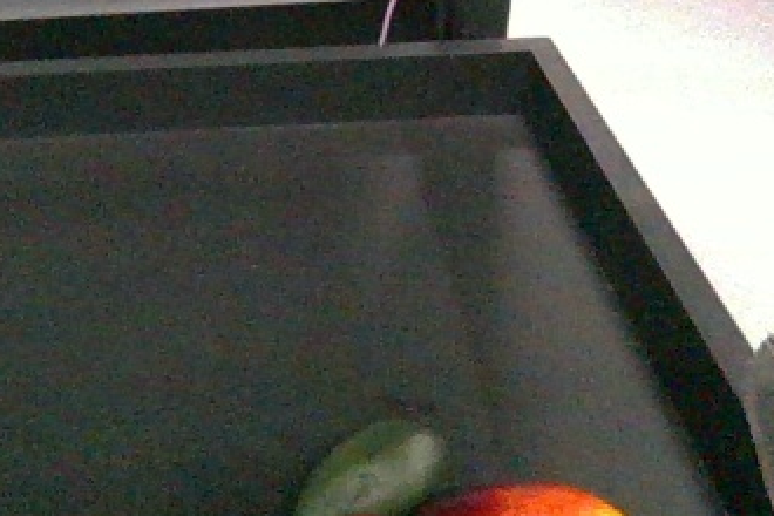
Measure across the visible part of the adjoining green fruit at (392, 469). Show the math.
Actual size: about 8.1 cm
Opposite edges: (304, 486), (447, 460)
Size in the image = sqrt((447 - 304)^2 + (486 - 460)^2) = 145 px
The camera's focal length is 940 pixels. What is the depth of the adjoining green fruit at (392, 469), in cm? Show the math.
Distance = focal length * actual size / size in the image = 940 * 8.1 / 145 = 52.5 cm
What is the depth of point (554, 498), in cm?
48.3
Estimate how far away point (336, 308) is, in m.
0.68
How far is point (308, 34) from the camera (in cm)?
95.9
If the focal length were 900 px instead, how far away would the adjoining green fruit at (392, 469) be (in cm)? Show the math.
Distance = focal length * actual size / size in the image = 900 * 8.1 / 145 = 50.3 cm
